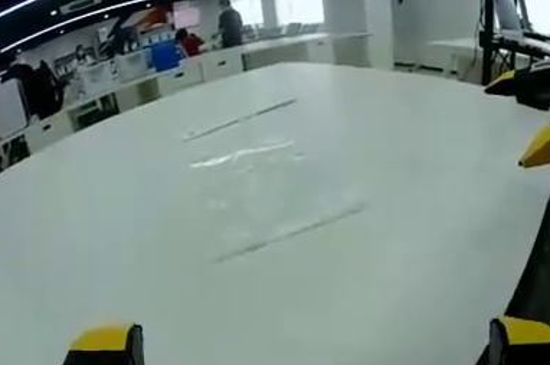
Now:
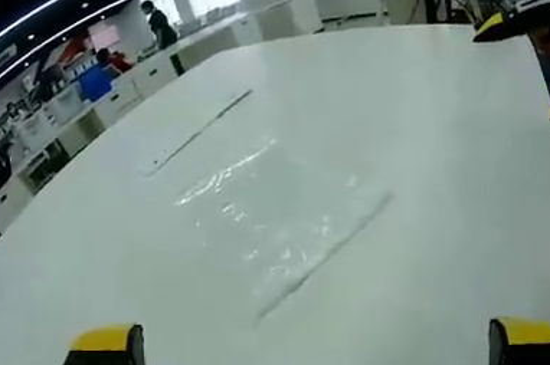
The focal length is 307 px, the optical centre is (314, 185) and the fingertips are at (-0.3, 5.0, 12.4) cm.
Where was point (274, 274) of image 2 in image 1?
[241, 236]
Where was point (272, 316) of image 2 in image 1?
[227, 266]
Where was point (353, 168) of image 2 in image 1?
[344, 180]
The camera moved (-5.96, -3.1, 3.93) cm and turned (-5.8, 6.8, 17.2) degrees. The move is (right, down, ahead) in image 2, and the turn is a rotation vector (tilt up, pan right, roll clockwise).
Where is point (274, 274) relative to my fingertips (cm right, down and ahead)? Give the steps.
Same point in image 1: (241, 236)
Lens distortion: small
With the camera's turn undone = (241, 236) rotated by (5.8, -6.8, -17.2) degrees = (218, 231)
Disparity in x = 218 − 274 = -56 px
Pixels from centre = 218 − 314 = -96 px
Depth = (focal length × move right − pixels from centre × move ahead) / disparity = (307 × (-5.96) − (-96) × 3.93) / (-56) = (-1829.72 − (-377.28)) / (-56) = -1452.44 / (-56) = 25.9 cm
Right of the camera ≈ -3.5 cm
Down from the camera ≈ 7.8 cm
From the fingertips = (right, down, depth) − fingertips = (-3.5, 7.8, 25.9) − (-0.3, 5.0, 12.4) = (-3.2, 2.8, 13.5) cm
Between the fingers? no
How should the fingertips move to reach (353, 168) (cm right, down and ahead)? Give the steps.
Same point in image 1: (344, 180)
Lens distortion: small
With the camera's turn undone = (344, 180) rotated by (5.8, -6.8, -17.2) degrees = (301, 146)
Disparity in x = 301 − 353 = -52 px
Pixels from centre = 301 − 314 = -13 px
Depth = (focal length × move right − pixels from centre × move ahead) / disparity = (307 × (-5.96) − (-13) × 3.93) / (-52) = (-1829.72 − (-51.09)) / (-52) = -1778.63 / (-52) = 34.2 cm
Right of the camera = (x − centre x) × depth / focal length = (353 − 314) × 34.2 / 307 = 4.3 cm
Down from the camera = (y − centre y) × depth / focal length = (168 − 185) × 34.2 / 307 = -1.9 cm
From the fingertips = (right, down, depth) − fingertips = (4.3, -1.9, 34.2) − (-0.3, 5.0, 12.4) = (4.6, -6.9, 21.8) cm
Between the fingers? no
